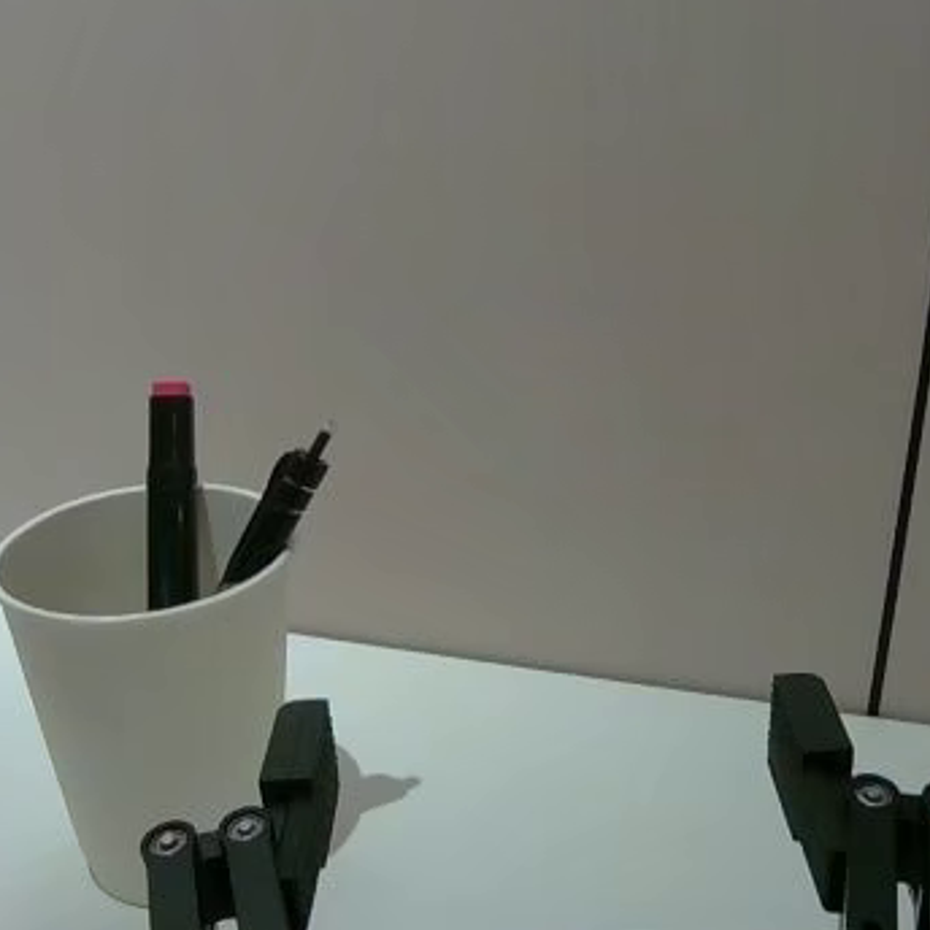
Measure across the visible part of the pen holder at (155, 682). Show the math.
Actual size ≈ 7.3 cm
Edge pixels: (42, 726), (287, 641)
Apparent size = √((287 − 42)² + (726 − 641)²) = 259 px
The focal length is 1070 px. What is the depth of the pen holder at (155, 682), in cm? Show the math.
Depth = focal length × actual size ÷ apparent size = 1070 × 7.3 ÷ 259 = 30.2 cm
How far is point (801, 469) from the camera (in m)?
0.413
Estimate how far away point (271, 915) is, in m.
0.128
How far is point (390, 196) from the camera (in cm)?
41.3
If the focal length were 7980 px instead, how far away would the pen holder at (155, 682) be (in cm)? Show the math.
Depth = focal length × actual size ÷ apparent size = 7980 × 7.3 ÷ 259 = 224.9 cm
